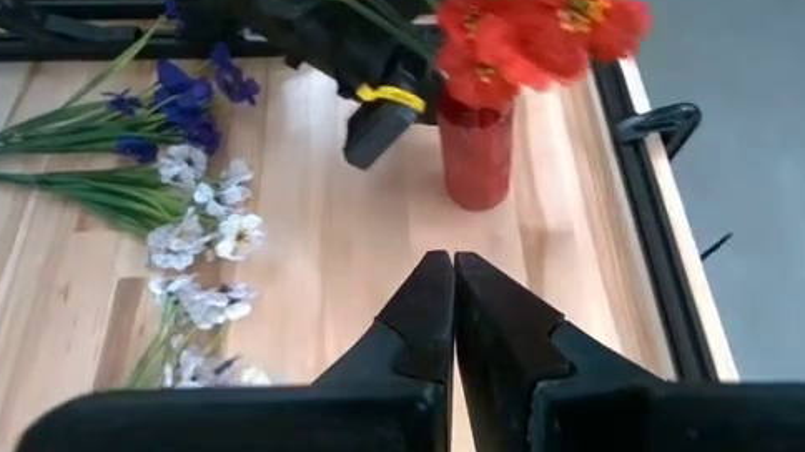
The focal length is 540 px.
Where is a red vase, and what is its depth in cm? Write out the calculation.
Position in the image: (473, 128)
Opposite edges: (443, 150), (511, 150)
Apparent size = 511 - 443 = 68 px
Physical size: about 4.9 cm
Distance from the camera = focal length * physical size / apparent size = 540 * 4.9 / 68 = 38.9 cm
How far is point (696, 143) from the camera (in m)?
1.530
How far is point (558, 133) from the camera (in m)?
0.480
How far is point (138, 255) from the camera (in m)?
0.414
